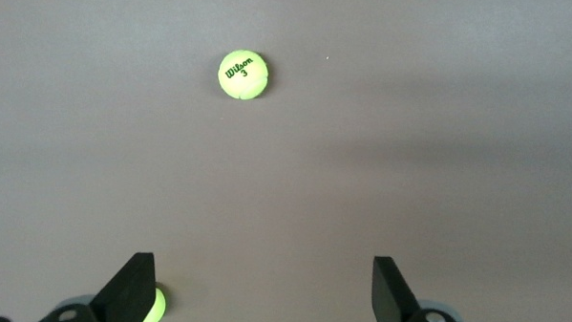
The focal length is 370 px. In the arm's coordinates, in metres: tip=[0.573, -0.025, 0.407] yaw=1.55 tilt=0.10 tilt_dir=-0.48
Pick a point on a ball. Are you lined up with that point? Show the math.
Ball: pixel (243, 75)
Where the gripper would land: (292, 129)
Error right in the picture ≈ -0.063 m
Error up in the picture ≈ 0.084 m
Picture right, in the arm's axes = (cos(yaw), sin(yaw)) = (cos(1.55), sin(1.55)) = (0.021, 1.000)
Picture up, in the arm's axes = (-sin(yaw), cos(yaw)) = (-1.000, 0.021)
Move = error right × picture right + error up × picture up = -0.063 × (0.021, 1.000) + 0.084 × (-1.000, 0.021) = (-0.085, -0.061) m
Target = tip + move = (0.573, -0.025) + (-0.085, -0.061) = (0.488, -0.086) m
Length of the move = √((-0.085)² + (-0.061)²) = 0.105 m
Lined up (within 0.02 m)? 0.105 ≥ 0.02, so no
